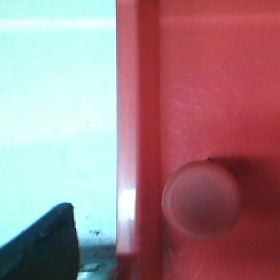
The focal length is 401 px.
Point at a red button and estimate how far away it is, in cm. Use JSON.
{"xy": [201, 198], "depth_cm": 18.7}
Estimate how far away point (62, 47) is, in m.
0.276
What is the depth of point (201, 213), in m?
0.187
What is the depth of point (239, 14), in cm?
27.6
